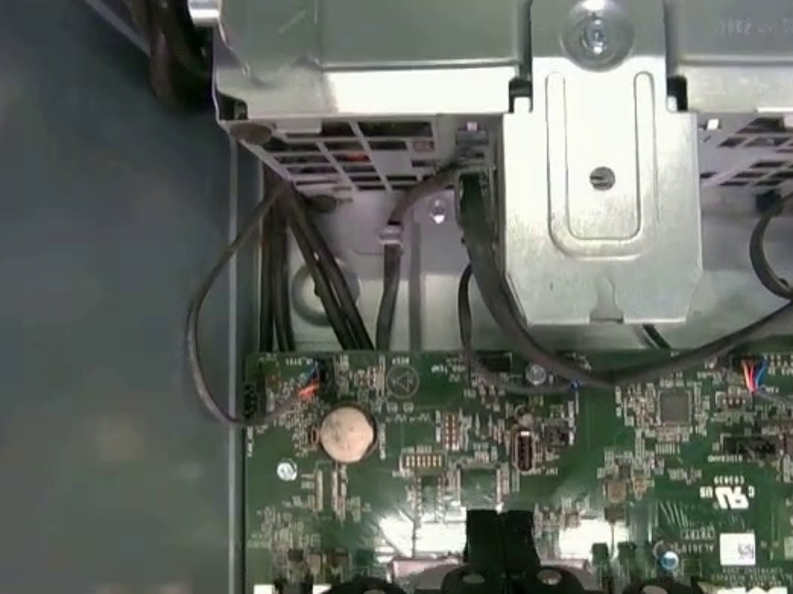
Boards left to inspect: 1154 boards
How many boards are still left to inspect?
1154 boards
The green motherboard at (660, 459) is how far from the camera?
Roughly 0.225 m.
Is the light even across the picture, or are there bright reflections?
There are bright reflections on the shiny metal and on the lower part of the board.
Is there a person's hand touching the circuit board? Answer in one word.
No
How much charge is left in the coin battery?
Can't tell from a photo.
